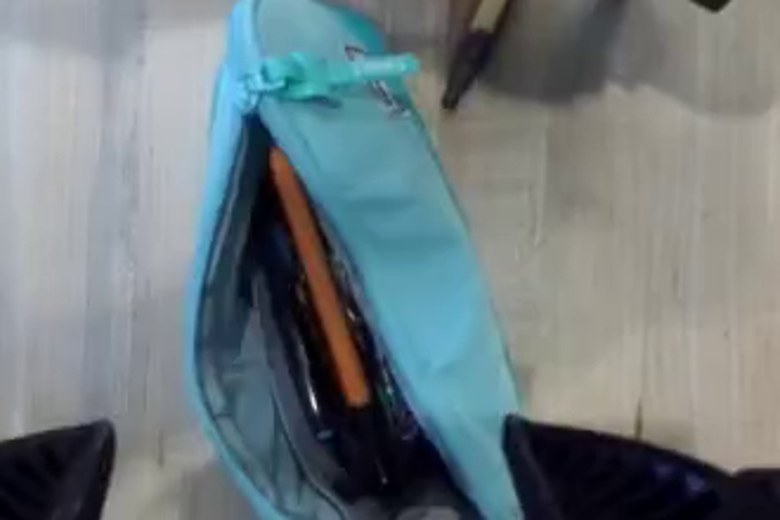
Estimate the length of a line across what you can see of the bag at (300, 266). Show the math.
Physical size ≈ 10.4 cm
Edges: (194, 269), (478, 263)
Apparent size = √((478 - 194)² + (269 - 263)²) = 284 px
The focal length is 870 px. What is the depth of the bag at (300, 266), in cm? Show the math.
Distance from the camera = focal length · physical size / apparent size = 870 · 10.4 / 284 = 31.9 cm
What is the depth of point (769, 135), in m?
0.366
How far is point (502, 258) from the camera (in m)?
0.379
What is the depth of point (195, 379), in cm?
30.0
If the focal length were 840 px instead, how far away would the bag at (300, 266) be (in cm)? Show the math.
Distance from the camera = focal length · physical size / apparent size = 840 · 10.4 / 284 = 30.8 cm
